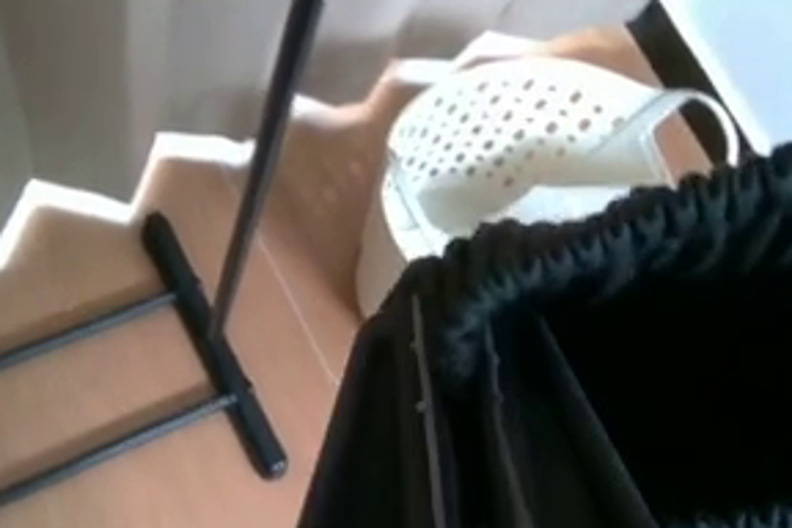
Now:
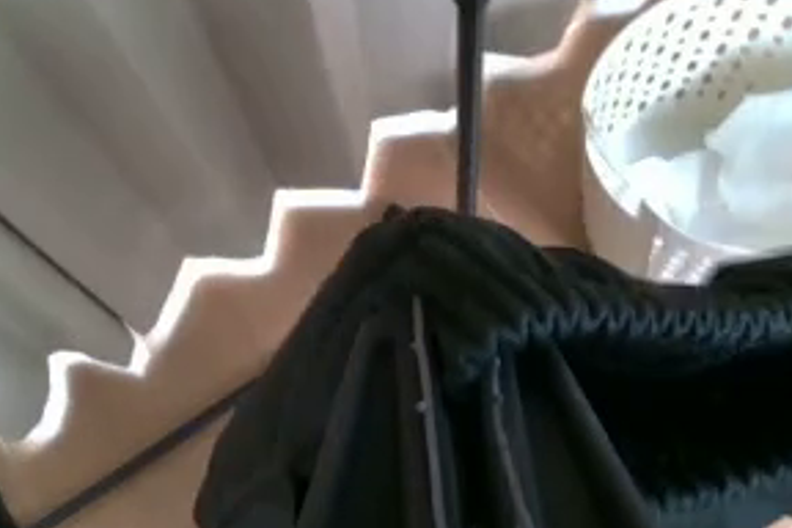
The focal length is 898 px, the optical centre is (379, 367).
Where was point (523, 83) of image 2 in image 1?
[320, 129]
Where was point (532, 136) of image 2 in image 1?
[319, 180]
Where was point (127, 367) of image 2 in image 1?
out of view
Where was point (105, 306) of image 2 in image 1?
out of view
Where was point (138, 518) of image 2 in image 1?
out of view
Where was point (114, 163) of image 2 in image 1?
out of view
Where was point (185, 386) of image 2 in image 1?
out of view
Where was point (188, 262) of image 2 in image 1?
out of view
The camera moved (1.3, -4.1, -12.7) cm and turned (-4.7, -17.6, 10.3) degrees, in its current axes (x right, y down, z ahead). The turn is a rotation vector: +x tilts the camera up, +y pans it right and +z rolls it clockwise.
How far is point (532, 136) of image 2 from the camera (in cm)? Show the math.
Match in image 1: (319, 180)
Lens distortion: small
With the camera's turn undone = (319, 180) rotated by (4.7, 17.6, -10.3) degrees = (558, 85)
Shift in y = 85 - 136 = -51 px
Pixels from centre = 85 - 367 = -282 px
Depth = (focal length * move down - pixels from centre * move ahead) / shift = (898 * (-4.1) - (-282) * (-12.7)) / (-51) = (-3681.8 - 3581.4) / (-51) = -7263.2 / (-51) = 142.4 cm
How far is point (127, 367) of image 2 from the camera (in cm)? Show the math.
Match in image 1: out of view, so can't triangulate
Estimated depth ~ 140.4 cm
